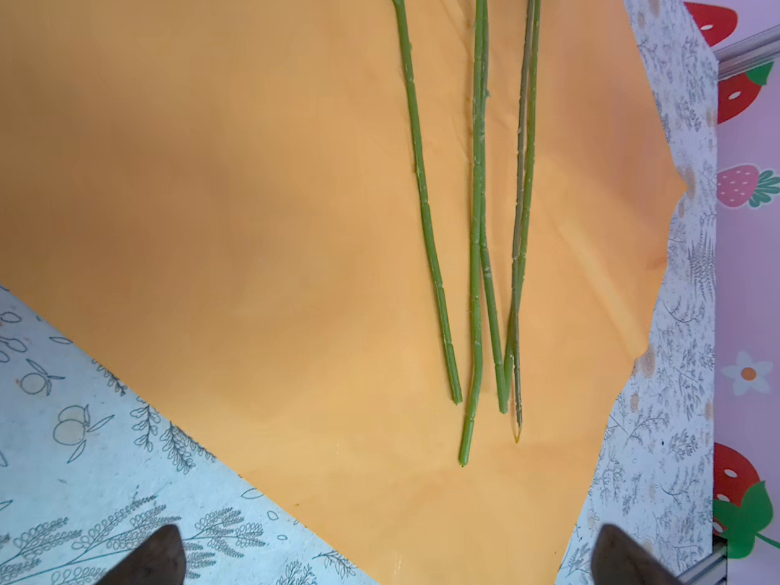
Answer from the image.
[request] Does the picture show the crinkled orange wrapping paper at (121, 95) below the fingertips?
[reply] no
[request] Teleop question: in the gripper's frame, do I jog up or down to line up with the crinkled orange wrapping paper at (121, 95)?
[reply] up
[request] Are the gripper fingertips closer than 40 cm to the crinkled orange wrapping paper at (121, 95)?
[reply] yes
